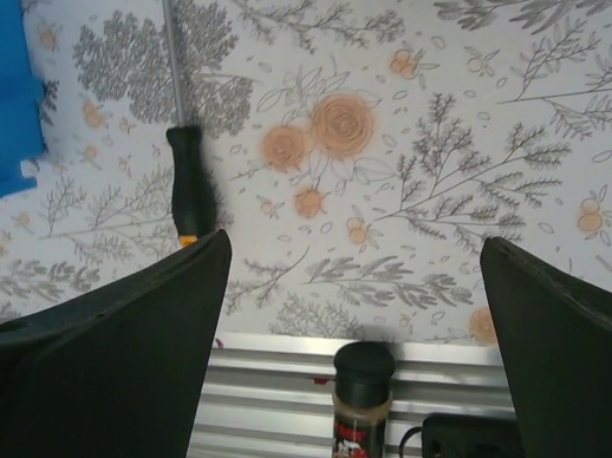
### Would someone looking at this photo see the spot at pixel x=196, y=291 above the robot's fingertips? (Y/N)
N.

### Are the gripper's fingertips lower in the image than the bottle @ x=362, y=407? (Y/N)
N.

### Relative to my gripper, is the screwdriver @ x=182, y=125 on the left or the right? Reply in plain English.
With respect to the fingers, the screwdriver @ x=182, y=125 is located on the left.

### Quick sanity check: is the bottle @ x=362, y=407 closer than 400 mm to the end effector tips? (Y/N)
Y

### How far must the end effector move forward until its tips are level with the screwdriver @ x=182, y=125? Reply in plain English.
Counting only the direction the gripper points, the screwdriver @ x=182, y=125 is ahead of the jaw tips by 14.0 cm.

